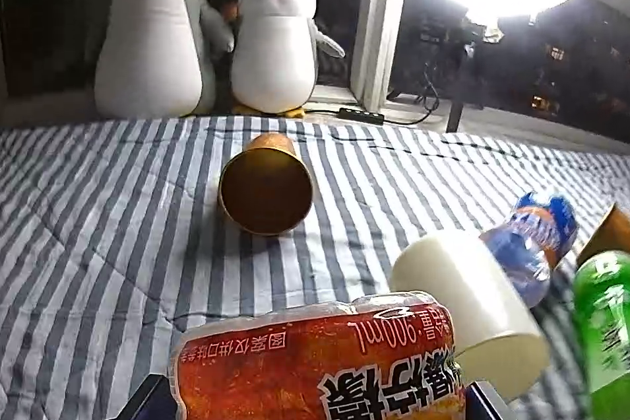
**After spinning the image half a turn, is the white cup at pixel [502, 346] on the left-hand side?**
yes

**Which side edge of the image is the brown cup at pixel [264, 187] not nearer to than the white cup at pixel [502, 346], left or right?**
right

**A caption banner slides in from one edge of the photo. From which edge, top or bottom, must it come to cover the brown cup at pixel [264, 187] before the white cup at pixel [502, 346]?**
top

**Reading the image from its top edge downward, does the white cup at pixel [502, 346] come before the brown cup at pixel [264, 187]?**
no

